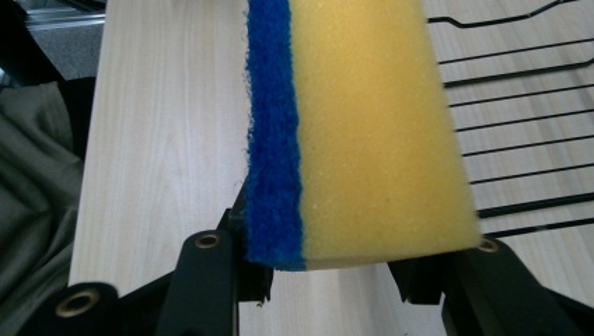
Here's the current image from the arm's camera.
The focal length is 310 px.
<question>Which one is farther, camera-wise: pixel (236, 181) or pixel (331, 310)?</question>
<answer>Pixel (236, 181) is the farther one.</answer>
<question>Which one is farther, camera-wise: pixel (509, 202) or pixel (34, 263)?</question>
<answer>Pixel (34, 263) is the farther one.</answer>
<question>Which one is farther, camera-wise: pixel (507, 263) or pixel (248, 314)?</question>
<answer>Pixel (248, 314) is the farther one.</answer>
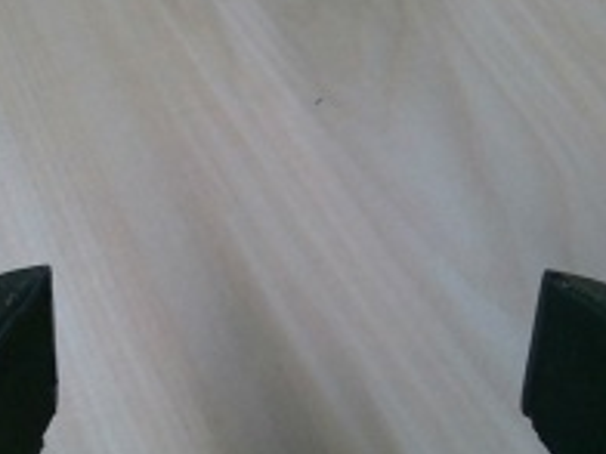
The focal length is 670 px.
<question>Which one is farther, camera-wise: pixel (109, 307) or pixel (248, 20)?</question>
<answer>Pixel (248, 20) is the farther one.</answer>
